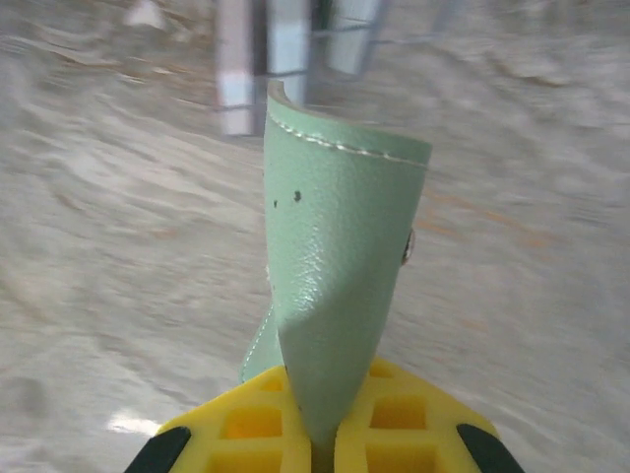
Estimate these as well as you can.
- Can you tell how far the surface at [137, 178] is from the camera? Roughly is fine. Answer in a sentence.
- The distance between the camera and the surface at [137, 178] comes out to 0.20 m.
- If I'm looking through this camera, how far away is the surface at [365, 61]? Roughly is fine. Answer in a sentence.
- The surface at [365, 61] sits 0.14 m from the camera.
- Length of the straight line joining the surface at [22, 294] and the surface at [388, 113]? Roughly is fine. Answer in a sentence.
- The straight-line distance between the surface at [22, 294] and the surface at [388, 113] is 0.21 m.
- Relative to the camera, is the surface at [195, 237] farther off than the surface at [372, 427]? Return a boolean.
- true
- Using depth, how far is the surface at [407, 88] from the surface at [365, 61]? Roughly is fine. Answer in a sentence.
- The surface at [407, 88] and the surface at [365, 61] are 0.07 m apart.
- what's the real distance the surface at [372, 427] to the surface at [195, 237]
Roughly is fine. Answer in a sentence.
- The real-world distance between the surface at [372, 427] and the surface at [195, 237] is approximately 0.14 m.
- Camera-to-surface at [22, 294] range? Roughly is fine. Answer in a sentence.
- In camera coordinates, the surface at [22, 294] has a depth of 0.20 m.
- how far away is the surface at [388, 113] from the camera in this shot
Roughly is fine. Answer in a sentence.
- From the lens, the surface at [388, 113] is about 0.19 m away.
